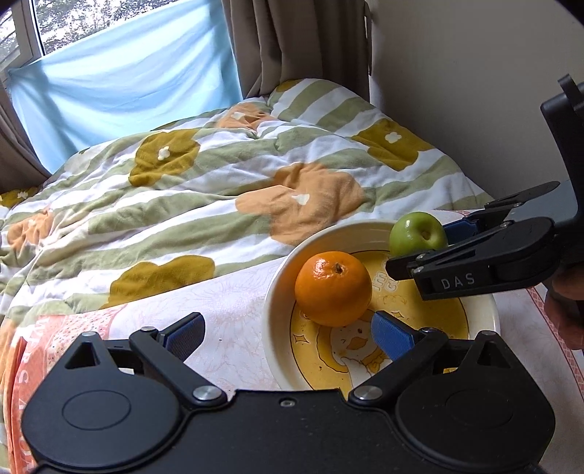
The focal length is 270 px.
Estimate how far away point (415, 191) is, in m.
0.57
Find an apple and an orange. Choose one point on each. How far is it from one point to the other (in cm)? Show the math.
Apple: at (418, 231), depth ≈ 19.0 cm
Orange: at (333, 283), depth ≈ 19.5 cm
Offset across the image ≈ 7.7 cm
Depth offset = 19.5 − 19.0 = 0.5 cm
Total distance = √(offset across the image² + depth offset²) = √(7.7² + 0.5²) = 7.7 cm
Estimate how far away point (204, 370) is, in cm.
21.0
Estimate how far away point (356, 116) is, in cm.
80.6
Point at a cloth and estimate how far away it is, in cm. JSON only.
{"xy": [283, 40], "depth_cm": 78.6}
